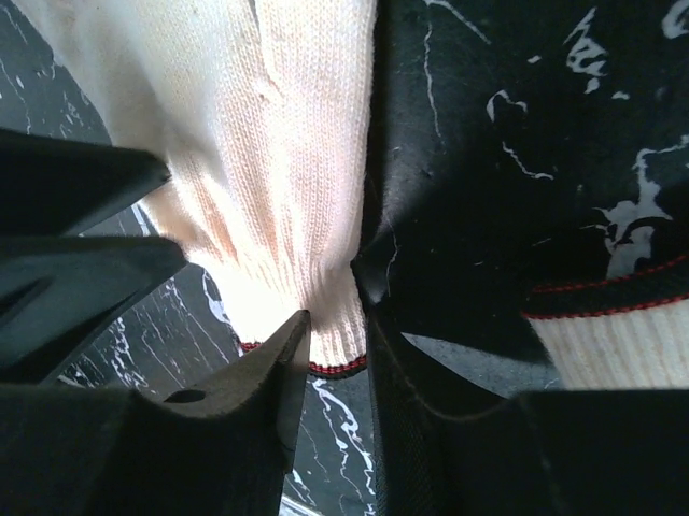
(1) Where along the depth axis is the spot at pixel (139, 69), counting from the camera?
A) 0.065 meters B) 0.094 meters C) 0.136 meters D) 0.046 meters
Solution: C
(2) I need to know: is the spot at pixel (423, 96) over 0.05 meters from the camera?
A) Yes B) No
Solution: A
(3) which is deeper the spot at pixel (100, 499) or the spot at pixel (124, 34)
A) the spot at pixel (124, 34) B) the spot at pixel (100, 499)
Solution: A
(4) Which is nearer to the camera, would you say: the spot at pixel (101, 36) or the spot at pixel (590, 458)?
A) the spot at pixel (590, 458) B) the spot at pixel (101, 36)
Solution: A
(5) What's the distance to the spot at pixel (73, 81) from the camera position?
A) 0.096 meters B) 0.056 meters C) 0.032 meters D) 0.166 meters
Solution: D
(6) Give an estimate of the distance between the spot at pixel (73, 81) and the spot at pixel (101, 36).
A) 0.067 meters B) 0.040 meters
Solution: B
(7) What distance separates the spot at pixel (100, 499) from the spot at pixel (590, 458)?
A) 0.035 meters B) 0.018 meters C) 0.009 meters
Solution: A
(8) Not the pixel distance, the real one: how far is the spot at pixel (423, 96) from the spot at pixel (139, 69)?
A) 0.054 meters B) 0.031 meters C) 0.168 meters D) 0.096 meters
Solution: D
